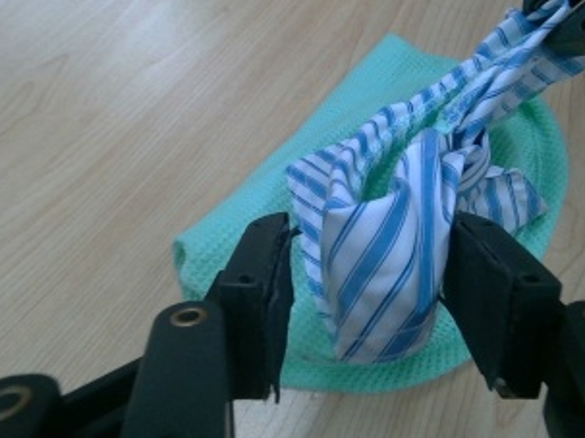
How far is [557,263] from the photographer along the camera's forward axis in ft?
0.550

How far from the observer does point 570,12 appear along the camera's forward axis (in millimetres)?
125

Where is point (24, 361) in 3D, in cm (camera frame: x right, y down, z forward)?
(-10.7, 5.7, 17.5)

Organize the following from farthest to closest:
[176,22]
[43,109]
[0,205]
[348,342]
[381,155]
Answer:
[176,22] > [43,109] > [0,205] > [381,155] > [348,342]

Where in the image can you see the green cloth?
(234, 230)

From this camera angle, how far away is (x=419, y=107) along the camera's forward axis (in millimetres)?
144

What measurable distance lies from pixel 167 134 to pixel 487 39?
0.154 meters

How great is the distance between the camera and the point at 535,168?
0.600 ft

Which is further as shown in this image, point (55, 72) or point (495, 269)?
point (55, 72)

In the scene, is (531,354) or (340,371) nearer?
(531,354)

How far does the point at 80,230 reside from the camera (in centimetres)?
19.9

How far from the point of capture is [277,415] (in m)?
0.156

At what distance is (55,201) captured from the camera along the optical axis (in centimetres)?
20.8

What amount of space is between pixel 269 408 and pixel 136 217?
0.343ft

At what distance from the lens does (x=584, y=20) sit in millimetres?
121

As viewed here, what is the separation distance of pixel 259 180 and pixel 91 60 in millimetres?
136

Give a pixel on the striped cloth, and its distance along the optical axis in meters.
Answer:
[389,251], 0.089 meters

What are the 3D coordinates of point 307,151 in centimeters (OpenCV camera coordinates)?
(0.7, -3.1, 19.1)

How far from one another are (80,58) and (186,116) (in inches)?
3.20
